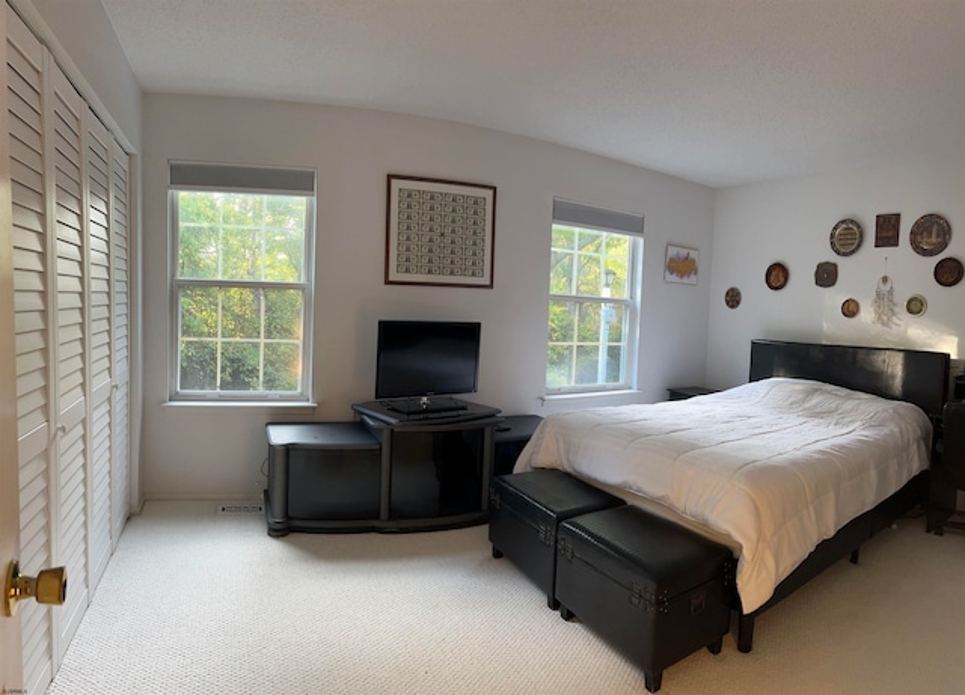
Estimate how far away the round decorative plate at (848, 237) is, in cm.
410.5
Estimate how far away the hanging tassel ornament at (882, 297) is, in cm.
391.4
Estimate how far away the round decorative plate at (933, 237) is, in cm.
370.1
